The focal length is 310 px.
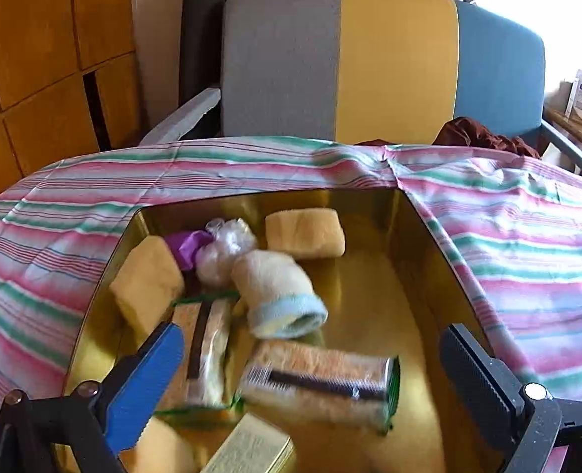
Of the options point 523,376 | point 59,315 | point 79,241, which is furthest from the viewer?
point 79,241

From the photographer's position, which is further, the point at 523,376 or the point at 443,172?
the point at 443,172

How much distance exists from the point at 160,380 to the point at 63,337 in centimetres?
23.7

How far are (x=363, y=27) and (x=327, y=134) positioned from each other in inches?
14.41

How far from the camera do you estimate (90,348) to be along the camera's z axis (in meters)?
0.181

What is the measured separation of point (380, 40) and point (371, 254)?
778mm

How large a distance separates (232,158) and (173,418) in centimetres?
37.3

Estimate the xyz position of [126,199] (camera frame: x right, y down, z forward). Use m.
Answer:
(-0.242, -0.053, 0.402)

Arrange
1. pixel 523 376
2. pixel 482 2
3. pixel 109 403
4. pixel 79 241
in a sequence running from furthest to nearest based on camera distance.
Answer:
1. pixel 482 2
2. pixel 79 241
3. pixel 523 376
4. pixel 109 403

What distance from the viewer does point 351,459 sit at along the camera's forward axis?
0.157 meters

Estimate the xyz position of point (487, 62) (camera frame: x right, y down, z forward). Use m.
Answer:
(0.619, -0.558, 0.711)

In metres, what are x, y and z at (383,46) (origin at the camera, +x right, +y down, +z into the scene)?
(0.267, -0.569, 0.758)

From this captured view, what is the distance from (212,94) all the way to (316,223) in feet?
2.619

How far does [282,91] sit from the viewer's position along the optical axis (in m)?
0.877

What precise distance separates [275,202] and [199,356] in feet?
0.552

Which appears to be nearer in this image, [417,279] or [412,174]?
[417,279]

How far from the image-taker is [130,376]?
0.241ft

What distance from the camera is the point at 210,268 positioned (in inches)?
10.30

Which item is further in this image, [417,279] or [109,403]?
[417,279]

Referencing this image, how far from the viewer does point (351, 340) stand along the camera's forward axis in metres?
0.228

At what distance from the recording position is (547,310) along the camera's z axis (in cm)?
22.4

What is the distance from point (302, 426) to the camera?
6.99 inches

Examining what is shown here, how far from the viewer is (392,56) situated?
2.515 ft
